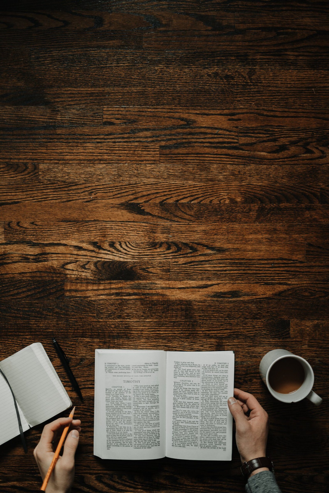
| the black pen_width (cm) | 1.0 |
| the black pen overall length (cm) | 13.9 |
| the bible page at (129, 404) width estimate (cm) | 13.4 |
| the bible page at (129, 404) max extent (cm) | 20.8 |
